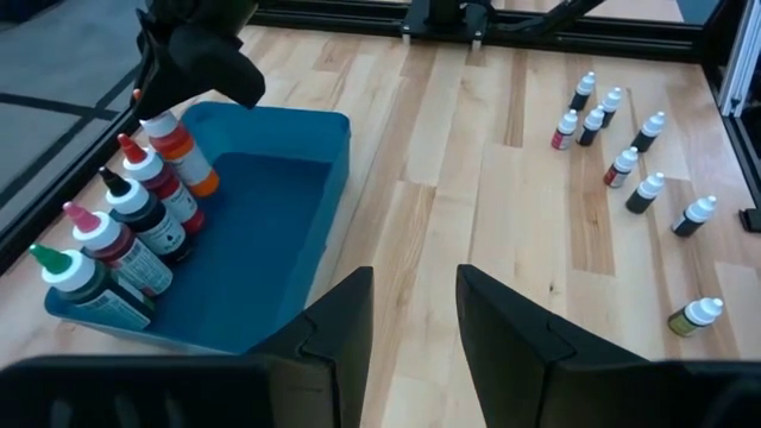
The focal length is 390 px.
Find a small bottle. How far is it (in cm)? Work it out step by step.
Pixel: (698, 314)
Endpoints: (671, 328), (722, 302)
Size in pixels = √((722 - 671)² + (328 - 302)²) = 57 px
Actual size ≈ 4.3 cm
Depth = focal length · actual size / size in pixels = 390 · 4.3 / 57 = 29.4 cm
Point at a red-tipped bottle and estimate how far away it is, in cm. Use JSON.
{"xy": [146, 167], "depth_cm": 32.8}
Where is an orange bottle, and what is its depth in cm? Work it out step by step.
Pixel: (170, 137)
Endpoints: (153, 118), (213, 192)
Size in pixels = √((213 - 153)² + (192 - 118)²) = 95 px
Actual size ≈ 9.2 cm
Depth = focal length · actual size / size in pixels = 390 · 9.2 / 95 = 37.8 cm
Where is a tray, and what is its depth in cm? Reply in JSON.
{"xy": [276, 149], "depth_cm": 45.7}
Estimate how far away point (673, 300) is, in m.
0.334
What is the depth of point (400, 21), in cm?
61.3
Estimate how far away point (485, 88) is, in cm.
52.2
